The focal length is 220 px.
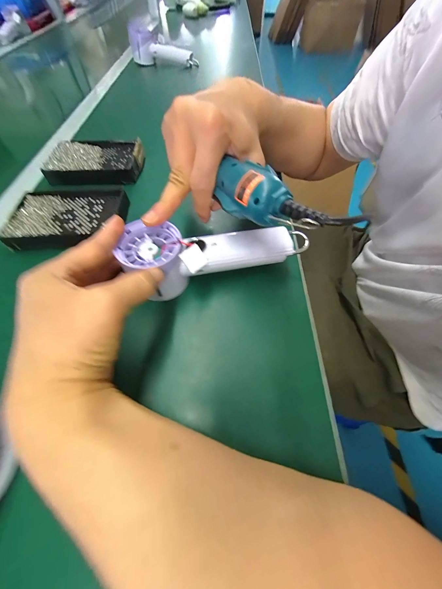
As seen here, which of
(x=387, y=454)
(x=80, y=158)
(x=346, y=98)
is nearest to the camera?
(x=346, y=98)

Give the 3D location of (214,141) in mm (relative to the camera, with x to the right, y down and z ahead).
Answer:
(-6, -130, 185)

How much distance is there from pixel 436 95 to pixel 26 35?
142.9cm

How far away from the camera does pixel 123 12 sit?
1.532m

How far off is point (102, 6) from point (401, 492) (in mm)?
2767

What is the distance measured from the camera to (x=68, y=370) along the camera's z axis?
120 millimetres

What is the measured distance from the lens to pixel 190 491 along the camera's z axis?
10.8 centimetres

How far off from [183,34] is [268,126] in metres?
1.222

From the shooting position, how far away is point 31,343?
0.371 feet

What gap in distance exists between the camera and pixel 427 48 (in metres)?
0.195

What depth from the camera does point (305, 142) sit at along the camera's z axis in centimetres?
31.3

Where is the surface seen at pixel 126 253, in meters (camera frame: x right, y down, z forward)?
(-0.091, -0.040, 0.212)

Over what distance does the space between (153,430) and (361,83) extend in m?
0.430

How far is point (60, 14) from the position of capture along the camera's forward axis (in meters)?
1.018

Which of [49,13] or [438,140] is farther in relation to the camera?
[49,13]

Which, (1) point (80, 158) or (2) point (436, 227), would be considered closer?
(2) point (436, 227)

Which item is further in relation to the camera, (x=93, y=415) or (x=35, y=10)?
(x=35, y=10)

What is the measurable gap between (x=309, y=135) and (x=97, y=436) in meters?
0.402

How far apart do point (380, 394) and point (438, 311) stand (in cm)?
16.9

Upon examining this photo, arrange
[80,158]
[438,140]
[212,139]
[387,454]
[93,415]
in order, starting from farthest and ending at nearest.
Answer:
1. [387,454]
2. [80,158]
3. [438,140]
4. [212,139]
5. [93,415]

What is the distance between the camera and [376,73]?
254 mm

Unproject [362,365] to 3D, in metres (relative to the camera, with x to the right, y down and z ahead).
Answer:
(0.218, 0.109, 0.339)

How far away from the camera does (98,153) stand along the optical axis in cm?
36.5
